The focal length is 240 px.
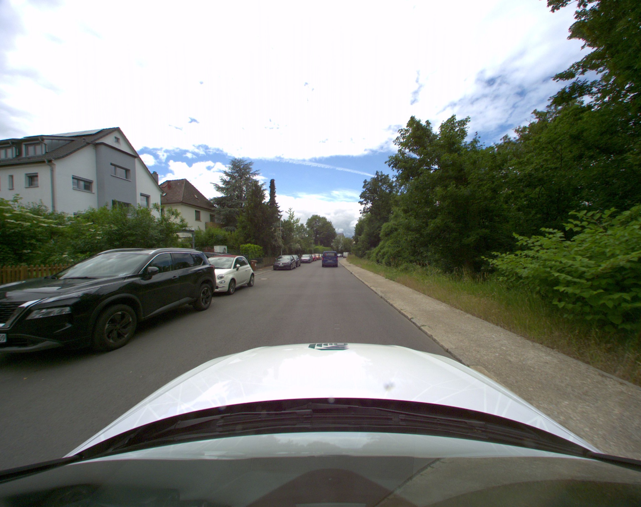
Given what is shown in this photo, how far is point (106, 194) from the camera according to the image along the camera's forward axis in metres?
19.7

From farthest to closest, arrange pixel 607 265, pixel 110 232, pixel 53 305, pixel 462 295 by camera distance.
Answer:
pixel 110 232
pixel 462 295
pixel 53 305
pixel 607 265

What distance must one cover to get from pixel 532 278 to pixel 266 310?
5919 millimetres

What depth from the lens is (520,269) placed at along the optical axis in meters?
4.01

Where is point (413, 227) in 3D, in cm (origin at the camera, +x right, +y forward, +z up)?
(503, 1364, 139)

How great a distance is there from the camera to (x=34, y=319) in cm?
320

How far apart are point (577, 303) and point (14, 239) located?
519 inches

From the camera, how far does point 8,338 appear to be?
306 centimetres

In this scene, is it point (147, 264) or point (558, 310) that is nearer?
point (558, 310)

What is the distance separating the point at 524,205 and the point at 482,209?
2.25 metres

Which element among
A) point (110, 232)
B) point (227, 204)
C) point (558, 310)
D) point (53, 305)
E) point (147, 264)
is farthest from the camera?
point (227, 204)

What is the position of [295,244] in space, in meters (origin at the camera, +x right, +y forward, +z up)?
(-6.35, 52.44, 1.60)

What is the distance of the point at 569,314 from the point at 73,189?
27.5 meters

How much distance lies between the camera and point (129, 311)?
4.16 meters

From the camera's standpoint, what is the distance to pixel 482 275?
21.8 feet

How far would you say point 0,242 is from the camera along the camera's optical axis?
6.48m

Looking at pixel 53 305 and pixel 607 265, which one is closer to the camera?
pixel 607 265

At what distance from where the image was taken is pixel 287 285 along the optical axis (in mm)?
12084

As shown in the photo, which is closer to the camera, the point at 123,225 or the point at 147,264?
the point at 147,264

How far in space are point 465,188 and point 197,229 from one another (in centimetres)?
3473

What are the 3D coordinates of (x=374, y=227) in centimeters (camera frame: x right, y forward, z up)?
(793, 3841, 387)

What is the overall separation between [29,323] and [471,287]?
8.77m

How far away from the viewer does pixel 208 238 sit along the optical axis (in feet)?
90.1
